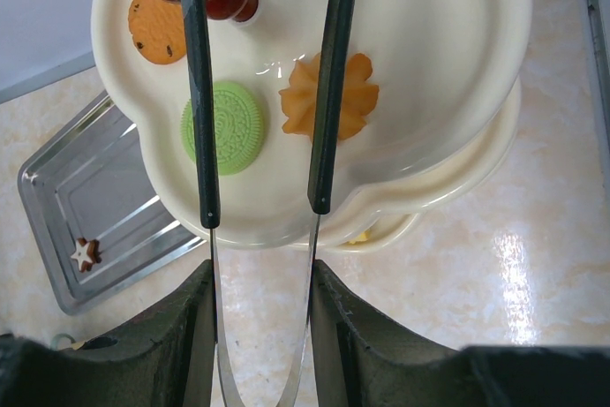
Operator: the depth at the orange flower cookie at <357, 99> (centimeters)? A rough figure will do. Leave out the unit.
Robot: 16
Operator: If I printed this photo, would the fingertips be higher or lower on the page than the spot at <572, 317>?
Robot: higher
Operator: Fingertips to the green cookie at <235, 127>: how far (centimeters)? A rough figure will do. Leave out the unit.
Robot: 7
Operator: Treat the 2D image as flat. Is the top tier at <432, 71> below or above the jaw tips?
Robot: above
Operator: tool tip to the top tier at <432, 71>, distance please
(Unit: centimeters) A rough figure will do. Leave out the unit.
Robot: 10
